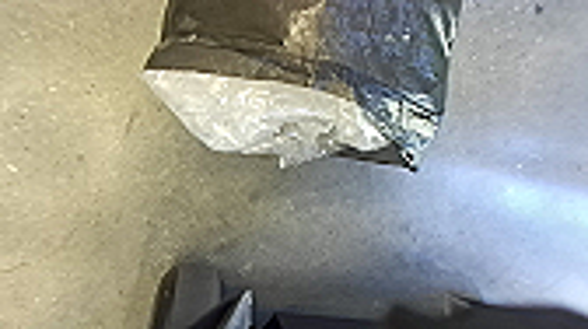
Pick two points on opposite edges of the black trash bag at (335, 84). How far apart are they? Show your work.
Physical size ≈ 24.9 cm
Edge pixels: (152, 84), (446, 84)
Size in pixels = 446 - 152 = 294 px
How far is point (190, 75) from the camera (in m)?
0.235
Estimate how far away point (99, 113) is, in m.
0.391
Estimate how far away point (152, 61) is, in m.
0.246
